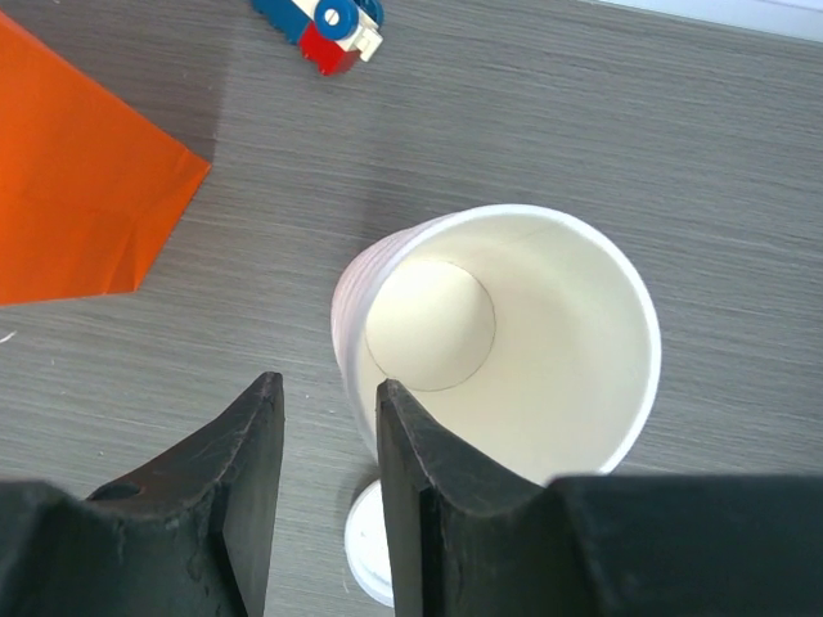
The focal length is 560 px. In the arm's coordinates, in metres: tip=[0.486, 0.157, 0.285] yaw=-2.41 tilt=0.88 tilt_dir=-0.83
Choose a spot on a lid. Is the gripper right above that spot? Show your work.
Lid: at (367, 536)
Where the gripper would land: (338, 341)
Offset right in the image ≈ 0.019 m
Offset up in the image ≈ -0.137 m
Image right, in the arm's axes = (cos(yaw), sin(yaw)) = (cos(-2.41), sin(-2.41)) = (-0.744, -0.668)
Image up, in the arm's axes = (-sin(yaw), cos(yaw)) = (0.668, -0.744)
Move = offset right · image right + offset up · image up = 0.019 · (-0.744, -0.668) + (-0.137) · (0.668, -0.744) = (-0.106, 0.089) m
New position = tip + move = (0.486, 0.157) + (-0.106, 0.089) = (0.380, 0.246) m
Distance to move = √((-0.106)² + 0.089²) = 0.138 m
Lined up (within 0.02 m)? 0.138 ≥ 0.02, so no
